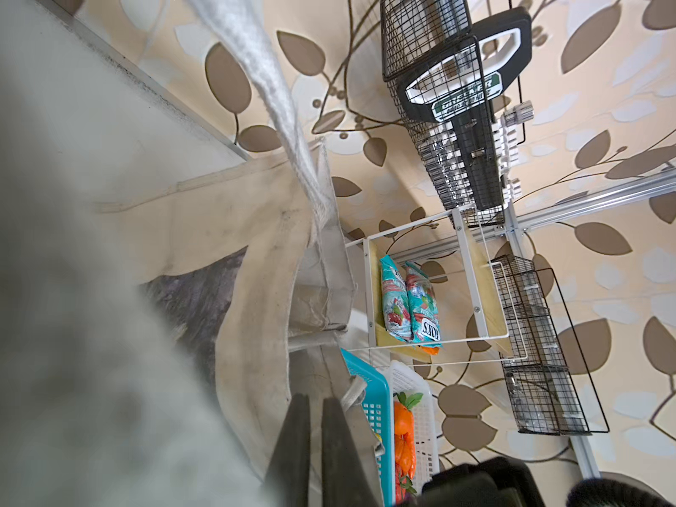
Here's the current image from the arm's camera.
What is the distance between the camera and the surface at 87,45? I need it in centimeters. 36.6 centimetres
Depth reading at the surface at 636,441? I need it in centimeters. 62.1 centimetres
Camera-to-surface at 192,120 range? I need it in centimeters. 49.0 centimetres
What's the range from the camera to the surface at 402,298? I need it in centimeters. 56.6 centimetres
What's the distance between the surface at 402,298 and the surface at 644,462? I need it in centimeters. 57.4 centimetres
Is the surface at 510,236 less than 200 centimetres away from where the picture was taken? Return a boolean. true
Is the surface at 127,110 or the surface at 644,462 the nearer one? the surface at 127,110
